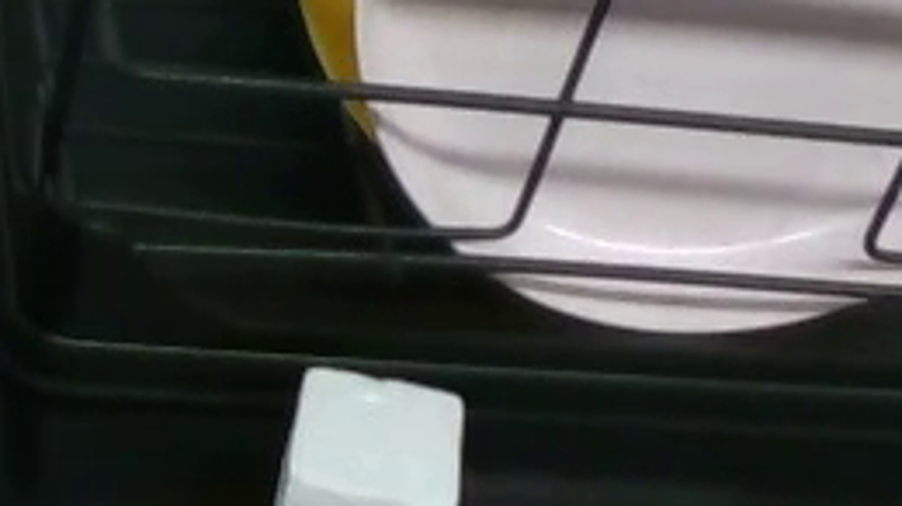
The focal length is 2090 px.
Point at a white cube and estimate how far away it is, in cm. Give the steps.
Pixel: (372, 469)
Edge pixels: (287, 466), (456, 505)
Size in the image = sqrt((456 - 287)^2 + (505 - 466)^2) = 173 px
Physical size: about 3.4 cm
Distance = focal length * physical size / size in the image = 2090 * 3.4 / 173 = 41.1 cm
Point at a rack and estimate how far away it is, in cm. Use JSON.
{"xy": [196, 227], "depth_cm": 48.6}
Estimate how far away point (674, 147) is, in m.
0.476
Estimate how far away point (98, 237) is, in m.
0.467
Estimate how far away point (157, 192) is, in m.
0.512
